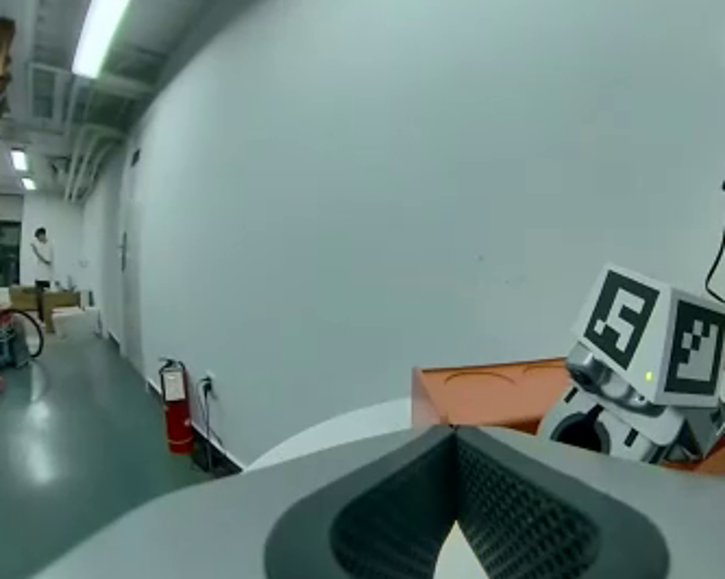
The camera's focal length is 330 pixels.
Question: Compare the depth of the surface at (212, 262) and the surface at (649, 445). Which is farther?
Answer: The surface at (212, 262)

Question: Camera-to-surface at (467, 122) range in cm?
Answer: Approx. 59.1 cm

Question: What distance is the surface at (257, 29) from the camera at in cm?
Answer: Approx. 119.8 cm

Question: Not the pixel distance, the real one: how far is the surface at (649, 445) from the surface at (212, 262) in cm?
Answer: Approx. 150.6 cm

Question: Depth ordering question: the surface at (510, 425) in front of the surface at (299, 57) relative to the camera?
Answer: Yes

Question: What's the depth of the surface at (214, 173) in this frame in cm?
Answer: Approx. 139.2 cm

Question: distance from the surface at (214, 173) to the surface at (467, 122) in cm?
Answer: Approx. 118.0 cm

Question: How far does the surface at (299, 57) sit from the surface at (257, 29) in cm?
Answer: Approx. 46.4 cm

